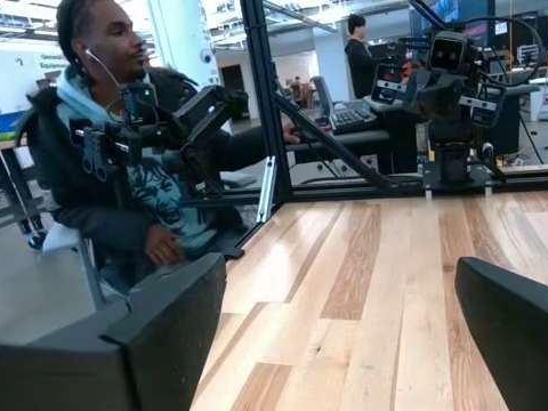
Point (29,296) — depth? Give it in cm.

228 cm

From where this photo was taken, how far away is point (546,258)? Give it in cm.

43 cm

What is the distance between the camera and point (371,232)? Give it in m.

0.59 m

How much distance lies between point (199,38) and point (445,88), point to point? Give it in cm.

338 cm

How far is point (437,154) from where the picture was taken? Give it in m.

0.70 m

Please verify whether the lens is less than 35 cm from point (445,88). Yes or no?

No

